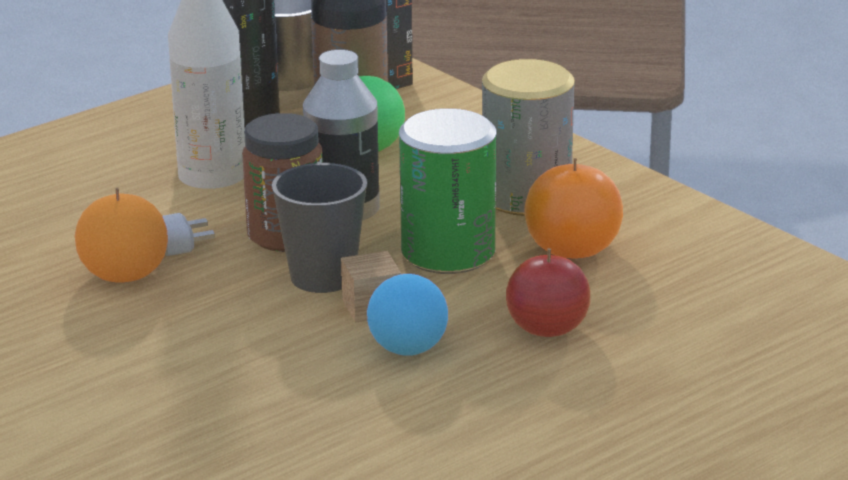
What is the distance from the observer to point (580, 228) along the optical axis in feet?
5.096

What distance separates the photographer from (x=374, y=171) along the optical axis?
1.647m

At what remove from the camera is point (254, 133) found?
5.174 feet

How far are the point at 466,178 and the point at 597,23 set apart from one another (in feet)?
5.048

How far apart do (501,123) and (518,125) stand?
0.58 inches

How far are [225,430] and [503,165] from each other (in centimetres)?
37.5

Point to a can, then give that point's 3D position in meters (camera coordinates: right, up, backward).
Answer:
(447, 190), at (0.018, 0.037, -1.536)

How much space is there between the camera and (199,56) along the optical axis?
5.424ft

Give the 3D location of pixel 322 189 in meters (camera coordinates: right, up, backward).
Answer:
(-0.078, 0.039, -1.570)

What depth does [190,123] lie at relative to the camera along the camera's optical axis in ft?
5.526

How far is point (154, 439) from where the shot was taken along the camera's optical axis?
4.513 feet

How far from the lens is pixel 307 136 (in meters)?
1.572

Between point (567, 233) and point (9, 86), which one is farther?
point (9, 86)

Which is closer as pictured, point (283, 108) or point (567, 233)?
point (567, 233)

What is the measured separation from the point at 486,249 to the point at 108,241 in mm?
289

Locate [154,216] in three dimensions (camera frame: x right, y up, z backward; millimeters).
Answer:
(-205, 18, -1549)

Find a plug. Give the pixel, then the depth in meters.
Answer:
[184,233], 1.597 meters

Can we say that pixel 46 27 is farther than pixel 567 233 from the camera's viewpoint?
Yes

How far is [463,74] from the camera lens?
2.868m
